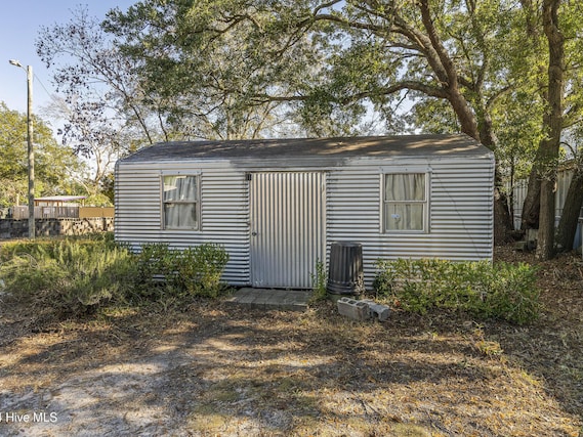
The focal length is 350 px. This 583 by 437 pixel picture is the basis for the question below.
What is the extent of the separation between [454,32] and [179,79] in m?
7.61

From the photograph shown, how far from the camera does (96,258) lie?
482 centimetres

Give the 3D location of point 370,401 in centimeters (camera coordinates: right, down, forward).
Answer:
(62, 145, 276)

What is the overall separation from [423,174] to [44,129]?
22658 mm

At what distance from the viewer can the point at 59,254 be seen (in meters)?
5.04

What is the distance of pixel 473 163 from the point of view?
543cm

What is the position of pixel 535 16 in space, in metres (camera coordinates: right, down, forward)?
(5.35, -4.42, 7.63)

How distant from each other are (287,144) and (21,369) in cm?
534

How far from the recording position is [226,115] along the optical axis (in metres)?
10.7

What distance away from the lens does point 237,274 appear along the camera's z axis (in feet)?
20.5

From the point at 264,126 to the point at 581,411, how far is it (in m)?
17.2

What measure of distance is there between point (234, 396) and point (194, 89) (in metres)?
8.43

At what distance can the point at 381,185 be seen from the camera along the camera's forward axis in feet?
18.9

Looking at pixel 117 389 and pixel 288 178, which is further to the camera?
pixel 288 178

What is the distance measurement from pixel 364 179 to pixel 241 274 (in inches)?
107

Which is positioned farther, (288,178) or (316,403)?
(288,178)

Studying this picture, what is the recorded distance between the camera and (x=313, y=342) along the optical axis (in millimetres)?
3970

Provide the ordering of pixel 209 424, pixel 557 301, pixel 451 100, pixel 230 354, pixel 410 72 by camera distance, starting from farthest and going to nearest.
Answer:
pixel 410 72, pixel 451 100, pixel 557 301, pixel 230 354, pixel 209 424

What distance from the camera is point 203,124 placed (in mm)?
15197

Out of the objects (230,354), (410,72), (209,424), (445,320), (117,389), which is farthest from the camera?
(410,72)

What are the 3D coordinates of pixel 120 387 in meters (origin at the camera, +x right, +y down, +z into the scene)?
(-1.48, 1.47, 3.03)

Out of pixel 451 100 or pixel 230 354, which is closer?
pixel 230 354

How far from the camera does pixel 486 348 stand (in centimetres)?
364
